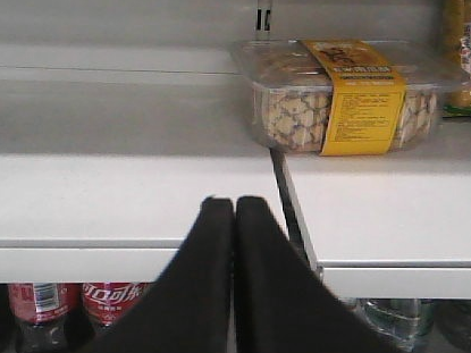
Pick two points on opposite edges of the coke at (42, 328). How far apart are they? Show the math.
Physical size ≈ 7.6 cm
Opposite edges: (17, 332), (87, 323)
Size in pixels = √((87 − 17)² + (332 − 323)²) = 71 px
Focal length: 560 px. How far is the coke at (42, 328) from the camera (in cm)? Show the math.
Distance = focal length × physical size ÷ size in pixels = 560 × 7.6 ÷ 71 = 59.9 cm
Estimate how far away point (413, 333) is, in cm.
63.1
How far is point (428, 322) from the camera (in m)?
0.650
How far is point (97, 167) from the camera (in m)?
0.550
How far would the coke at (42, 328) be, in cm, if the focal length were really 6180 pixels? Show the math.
Distance = focal length × physical size ÷ size in pixels = 6180 × 7.6 ÷ 71 = 661.5 cm
